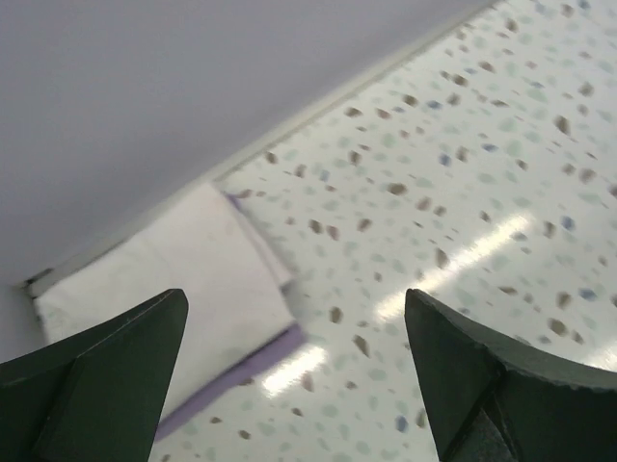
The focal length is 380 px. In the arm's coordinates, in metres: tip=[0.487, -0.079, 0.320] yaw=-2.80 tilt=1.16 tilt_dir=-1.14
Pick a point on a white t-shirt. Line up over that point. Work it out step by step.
White t-shirt: at (178, 279)
Going straight down, the gripper lands at: (355, 333)
Error right in the image: about -0.196 m
Error up in the image: about 0.059 m
Image right, in the arm's axes = (cos(yaw), sin(yaw)) = (cos(-2.80), sin(-2.80)) = (-0.942, -0.335)
Image up, in the arm's axes = (-sin(yaw), cos(yaw)) = (0.335, -0.942)
Move = error right * image right + error up * image up = -0.196 * (-0.942, -0.335) + 0.059 * (0.335, -0.942) = (0.204, 0.010) m
Target = tip + move = (0.487, -0.079) + (0.204, 0.010) = (0.691, -0.069) m
Distance to move = sqrt(0.204^2 + 0.010^2) = 0.204 m
Lined up to begin with (within 0.02 m)? 0.204 >= 0.02, so no
